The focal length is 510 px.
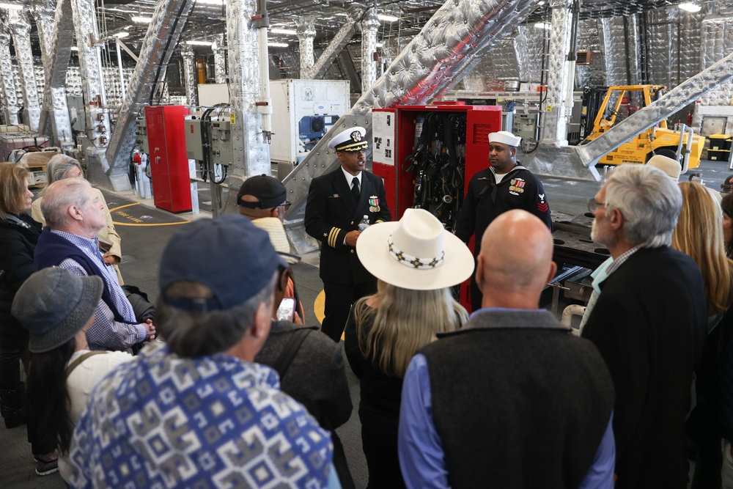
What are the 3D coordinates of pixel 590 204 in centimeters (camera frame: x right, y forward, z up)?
(113, 256, 20)

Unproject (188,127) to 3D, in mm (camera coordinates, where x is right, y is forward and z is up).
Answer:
(-2745, 7828, 1804)

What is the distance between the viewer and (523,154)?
41.7ft

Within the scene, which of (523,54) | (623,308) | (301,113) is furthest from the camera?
(523,54)

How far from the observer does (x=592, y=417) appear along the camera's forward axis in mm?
1343

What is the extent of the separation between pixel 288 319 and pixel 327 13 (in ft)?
53.1

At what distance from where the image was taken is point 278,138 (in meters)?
14.1

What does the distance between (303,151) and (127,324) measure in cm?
1183

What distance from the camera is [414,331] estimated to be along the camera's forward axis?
1729 mm

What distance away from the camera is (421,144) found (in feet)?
15.7

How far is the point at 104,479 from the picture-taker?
3.32 feet

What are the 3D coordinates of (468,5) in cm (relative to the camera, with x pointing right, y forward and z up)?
(97, 484, 227)

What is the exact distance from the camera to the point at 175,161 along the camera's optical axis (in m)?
8.73

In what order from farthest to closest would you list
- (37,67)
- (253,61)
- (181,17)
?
(37,67), (181,17), (253,61)

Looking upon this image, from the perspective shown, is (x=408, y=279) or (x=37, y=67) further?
(x=37, y=67)

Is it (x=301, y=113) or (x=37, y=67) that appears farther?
(x=37, y=67)

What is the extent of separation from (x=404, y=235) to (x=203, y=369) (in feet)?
3.40

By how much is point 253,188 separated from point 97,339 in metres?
1.00

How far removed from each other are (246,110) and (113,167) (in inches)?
217

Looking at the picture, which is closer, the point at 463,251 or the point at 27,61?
the point at 463,251

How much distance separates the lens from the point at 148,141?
9055mm

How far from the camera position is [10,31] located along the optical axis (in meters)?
14.1

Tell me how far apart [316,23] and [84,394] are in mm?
18688
